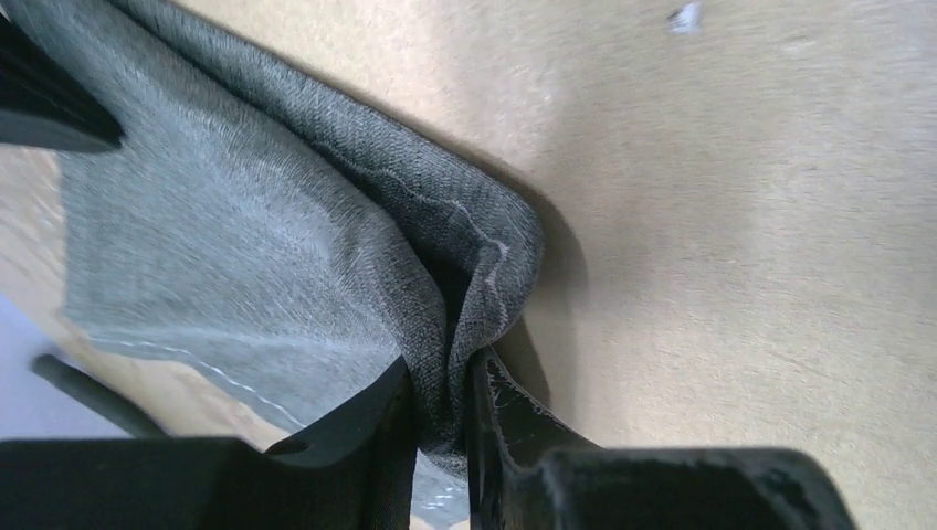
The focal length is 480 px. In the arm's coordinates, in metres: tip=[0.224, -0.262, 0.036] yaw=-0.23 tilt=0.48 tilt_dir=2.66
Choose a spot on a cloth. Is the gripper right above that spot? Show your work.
Cloth: at (271, 293)
Where the gripper would land: (481, 305)
Error right in the image: about -0.096 m
Error up in the image: about -0.028 m, after correcting for the viewing angle (in raw pixels, the point is above the landing spot)
Image right, in the arm's axes = (cos(yaw), sin(yaw)) = (cos(-0.23), sin(-0.23)) = (0.974, -0.228)
Image up, in the arm's axes = (-sin(yaw), cos(yaw)) = (0.228, 0.974)
Move = error right * image right + error up * image up = -0.096 * (0.974, -0.228) + (-0.028) * (0.228, 0.974) = (-0.100, -0.005) m
New position = tip + move = (0.224, -0.262) + (-0.100, -0.005) = (0.124, -0.267) m
Length of the move = sqrt((-0.100)^2 + (-0.005)^2) = 0.100 m
Lined up (within 0.02 m)? 0.100 >= 0.02, so no
